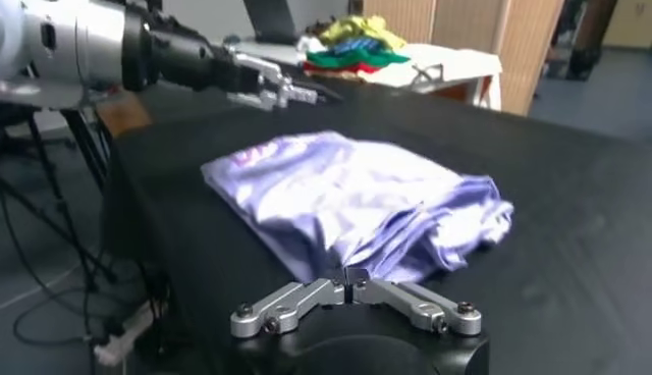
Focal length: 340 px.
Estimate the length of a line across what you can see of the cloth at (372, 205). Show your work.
True size ≈ 25.4 cm
Edges: (233, 207), (511, 205)
Size in pixels = sqrt((511 - 233)^2 + (207 - 205)^2) = 278 px
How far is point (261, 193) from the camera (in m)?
0.310
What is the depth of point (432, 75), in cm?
96.7
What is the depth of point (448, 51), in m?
1.179
